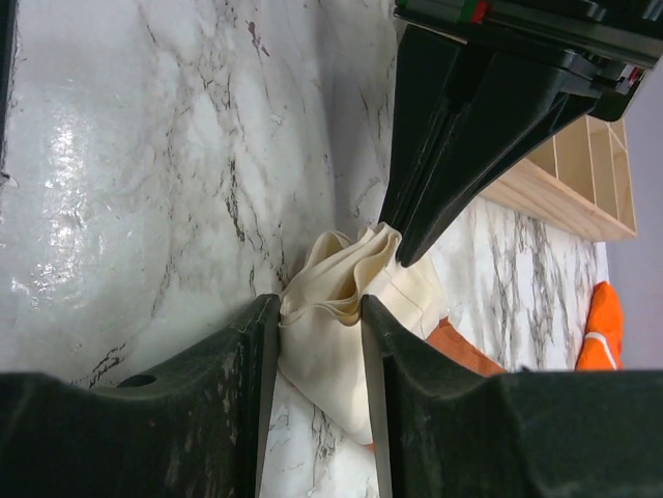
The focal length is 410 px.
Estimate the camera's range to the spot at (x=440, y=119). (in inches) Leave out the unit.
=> 5.3
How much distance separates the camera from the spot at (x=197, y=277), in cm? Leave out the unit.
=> 13.6
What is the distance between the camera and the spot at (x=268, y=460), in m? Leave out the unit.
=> 0.148
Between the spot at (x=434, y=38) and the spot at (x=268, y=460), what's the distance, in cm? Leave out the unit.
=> 15.6
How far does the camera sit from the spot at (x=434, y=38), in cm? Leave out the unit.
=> 12.9
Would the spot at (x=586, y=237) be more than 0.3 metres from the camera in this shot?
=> Yes
